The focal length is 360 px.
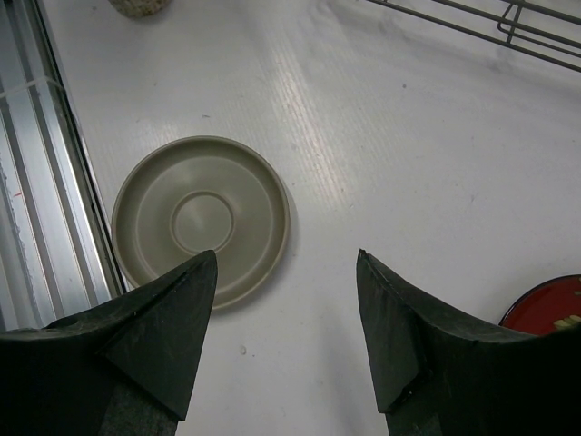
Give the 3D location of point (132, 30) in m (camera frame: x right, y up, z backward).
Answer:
(-0.157, 0.178, -0.338)

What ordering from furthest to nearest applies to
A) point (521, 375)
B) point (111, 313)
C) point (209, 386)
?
1. point (209, 386)
2. point (111, 313)
3. point (521, 375)

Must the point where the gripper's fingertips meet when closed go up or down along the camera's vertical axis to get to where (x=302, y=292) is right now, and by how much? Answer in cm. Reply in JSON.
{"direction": "down", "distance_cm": 4.2}

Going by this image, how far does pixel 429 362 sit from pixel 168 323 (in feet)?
0.218

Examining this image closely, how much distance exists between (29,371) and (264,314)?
243 millimetres

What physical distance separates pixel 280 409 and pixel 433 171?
0.749 feet

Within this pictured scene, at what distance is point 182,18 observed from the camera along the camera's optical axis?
338 mm

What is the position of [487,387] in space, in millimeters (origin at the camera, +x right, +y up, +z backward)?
(27, -25, -51)

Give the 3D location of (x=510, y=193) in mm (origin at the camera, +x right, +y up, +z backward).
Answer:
(178, 19, -297)

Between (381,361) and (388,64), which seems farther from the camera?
(388,64)

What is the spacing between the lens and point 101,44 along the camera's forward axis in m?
0.337

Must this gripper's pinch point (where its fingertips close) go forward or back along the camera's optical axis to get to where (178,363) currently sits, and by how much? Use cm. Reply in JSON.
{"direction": "back", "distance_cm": 4.6}

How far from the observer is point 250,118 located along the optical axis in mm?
317

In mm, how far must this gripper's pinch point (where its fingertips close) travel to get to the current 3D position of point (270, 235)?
142

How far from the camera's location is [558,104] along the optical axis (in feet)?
1.015

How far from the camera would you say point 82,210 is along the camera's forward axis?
1.003 feet

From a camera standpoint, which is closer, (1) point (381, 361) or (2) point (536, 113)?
(1) point (381, 361)

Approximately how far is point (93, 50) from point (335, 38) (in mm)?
230

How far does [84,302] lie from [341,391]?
0.722ft

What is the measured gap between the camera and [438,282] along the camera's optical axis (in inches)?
11.25

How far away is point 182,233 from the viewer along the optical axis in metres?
0.295

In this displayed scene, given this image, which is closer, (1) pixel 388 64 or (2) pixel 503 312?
(2) pixel 503 312

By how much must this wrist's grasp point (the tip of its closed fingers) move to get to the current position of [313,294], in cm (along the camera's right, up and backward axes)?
(1.8, -4.5, -13.8)

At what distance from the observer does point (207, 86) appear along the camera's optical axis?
0.324m

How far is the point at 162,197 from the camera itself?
300 millimetres

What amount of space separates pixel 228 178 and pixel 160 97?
10.4cm

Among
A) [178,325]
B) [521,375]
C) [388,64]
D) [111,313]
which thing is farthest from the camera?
[388,64]
